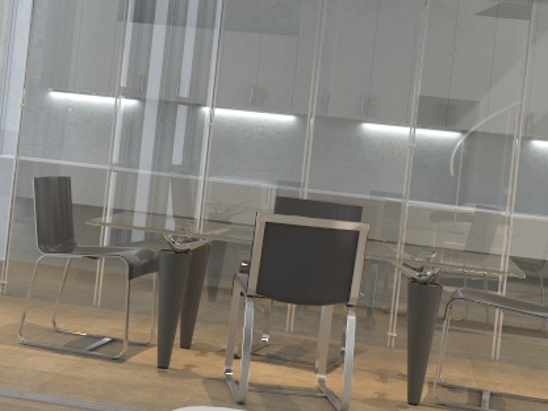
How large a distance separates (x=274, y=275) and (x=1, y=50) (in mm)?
3332

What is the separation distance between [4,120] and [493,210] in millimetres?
3353

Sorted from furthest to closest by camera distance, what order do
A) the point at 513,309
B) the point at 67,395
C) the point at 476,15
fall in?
the point at 476,15
the point at 513,309
the point at 67,395

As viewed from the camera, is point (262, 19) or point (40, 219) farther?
point (262, 19)

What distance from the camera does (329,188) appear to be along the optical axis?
7.78 m

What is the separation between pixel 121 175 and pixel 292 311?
1.48 meters

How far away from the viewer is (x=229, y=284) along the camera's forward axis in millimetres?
7864

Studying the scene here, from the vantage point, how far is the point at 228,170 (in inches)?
308

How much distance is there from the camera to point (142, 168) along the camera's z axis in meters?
7.91

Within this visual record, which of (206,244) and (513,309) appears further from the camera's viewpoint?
(206,244)

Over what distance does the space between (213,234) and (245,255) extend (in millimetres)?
1718

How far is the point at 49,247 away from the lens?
656 cm

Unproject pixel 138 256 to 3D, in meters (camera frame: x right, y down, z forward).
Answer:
(-0.76, 0.29, 6.57)

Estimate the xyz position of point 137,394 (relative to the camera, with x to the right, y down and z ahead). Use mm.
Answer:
(-650, 894, 5571)

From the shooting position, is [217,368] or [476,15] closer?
[217,368]

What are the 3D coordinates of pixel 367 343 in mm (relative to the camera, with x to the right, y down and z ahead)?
(602, 894, 7774)

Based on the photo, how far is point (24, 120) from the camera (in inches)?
313

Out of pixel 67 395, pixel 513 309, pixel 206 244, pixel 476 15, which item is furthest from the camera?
pixel 476 15

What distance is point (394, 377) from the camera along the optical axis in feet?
22.2

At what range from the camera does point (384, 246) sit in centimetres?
662

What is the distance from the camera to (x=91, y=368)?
6022 mm

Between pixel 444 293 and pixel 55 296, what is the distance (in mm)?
2620

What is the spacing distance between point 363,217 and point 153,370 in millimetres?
2164
